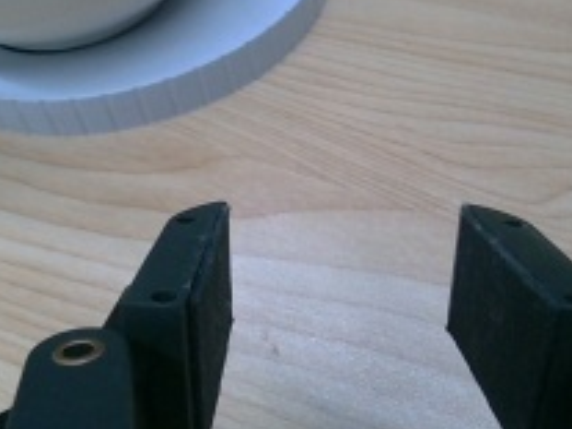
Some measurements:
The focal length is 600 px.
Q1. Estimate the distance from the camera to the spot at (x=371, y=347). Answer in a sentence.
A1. The spot at (x=371, y=347) sits 0.145m from the camera.

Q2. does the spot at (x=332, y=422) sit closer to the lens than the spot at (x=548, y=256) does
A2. No

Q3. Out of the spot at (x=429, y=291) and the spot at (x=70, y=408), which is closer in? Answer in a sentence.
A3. Between the spot at (x=429, y=291) and the spot at (x=70, y=408), the lens is nearest to the spot at (x=70, y=408).

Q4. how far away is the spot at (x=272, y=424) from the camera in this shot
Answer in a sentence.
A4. The spot at (x=272, y=424) is at a depth of 0.136m.

